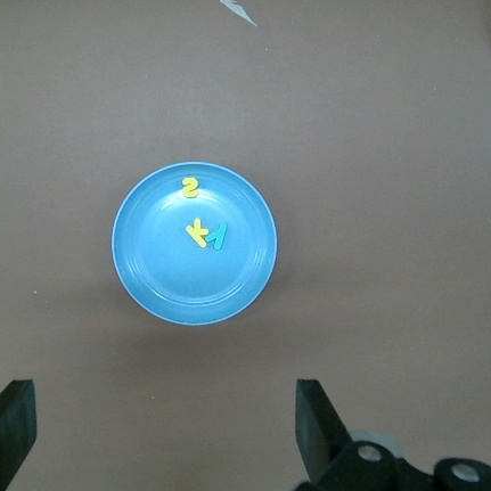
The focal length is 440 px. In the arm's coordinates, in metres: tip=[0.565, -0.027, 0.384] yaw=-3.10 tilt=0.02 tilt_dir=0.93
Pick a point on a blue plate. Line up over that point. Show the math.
Blue plate: pixel (195, 237)
Going straight down, the gripper lands at: (191, 240)
Error right in the picture: about 0.005 m
Error up in the picture: about 0.004 m
Picture right, in the arm's axes = (cos(yaw), sin(yaw)) = (cos(-3.10), sin(-3.10)) = (-0.999, -0.042)
Picture up, in the arm's axes = (-sin(yaw), cos(yaw)) = (0.042, -0.999)
Move = error right * picture right + error up * picture up = 0.005 * (-0.999, -0.042) + 0.004 * (0.042, -0.999) = (-0.005, -0.004) m
New position = tip + move = (0.565, -0.027) + (-0.005, -0.004) = (0.560, -0.031) m
Length of the move = sqrt((-0.005)^2 + (-0.004)^2) = 0.006 m
Lined up already (within 0.02 m)? 0.006 < 0.02, so yes
